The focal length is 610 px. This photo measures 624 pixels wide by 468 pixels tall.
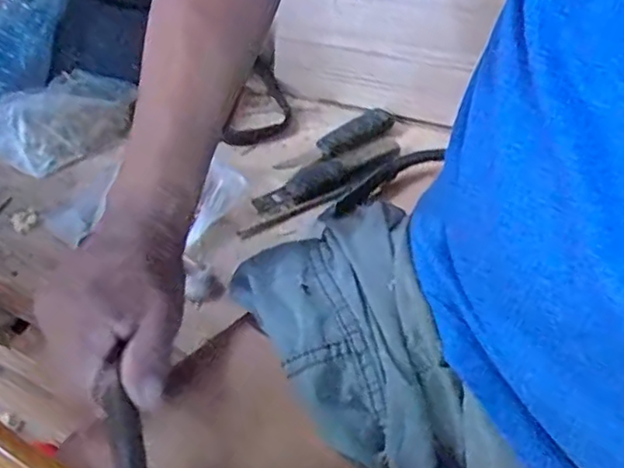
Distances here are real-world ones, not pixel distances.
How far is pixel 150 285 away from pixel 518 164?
0.632 ft

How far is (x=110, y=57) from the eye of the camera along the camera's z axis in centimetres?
84.3

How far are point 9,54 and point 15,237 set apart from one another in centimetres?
25.5

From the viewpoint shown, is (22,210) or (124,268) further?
(22,210)

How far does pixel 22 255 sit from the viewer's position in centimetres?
55.9

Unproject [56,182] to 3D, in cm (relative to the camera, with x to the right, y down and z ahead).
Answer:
(-27.3, -5.5, 64.1)

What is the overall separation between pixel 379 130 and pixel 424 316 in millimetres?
364

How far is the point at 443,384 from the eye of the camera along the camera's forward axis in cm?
30.8

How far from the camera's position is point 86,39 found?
2.599 feet

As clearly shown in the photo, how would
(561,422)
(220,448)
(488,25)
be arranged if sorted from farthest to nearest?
(488,25), (220,448), (561,422)

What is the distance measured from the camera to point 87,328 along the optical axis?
0.303m

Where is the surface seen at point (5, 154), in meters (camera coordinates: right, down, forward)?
(-0.329, -0.086, 0.642)

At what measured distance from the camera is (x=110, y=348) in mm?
309

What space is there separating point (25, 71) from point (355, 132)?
395 millimetres

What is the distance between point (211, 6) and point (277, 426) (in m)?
0.246

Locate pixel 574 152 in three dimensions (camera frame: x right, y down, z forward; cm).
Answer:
(9.5, -3.0, 22.5)

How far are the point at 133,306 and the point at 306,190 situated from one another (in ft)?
0.979

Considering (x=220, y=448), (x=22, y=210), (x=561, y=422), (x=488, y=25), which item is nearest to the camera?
(x=561, y=422)

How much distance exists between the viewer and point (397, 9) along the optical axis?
0.654m

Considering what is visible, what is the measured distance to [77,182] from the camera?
641 millimetres

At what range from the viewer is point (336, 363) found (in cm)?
31.8

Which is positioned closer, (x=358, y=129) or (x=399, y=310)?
(x=399, y=310)
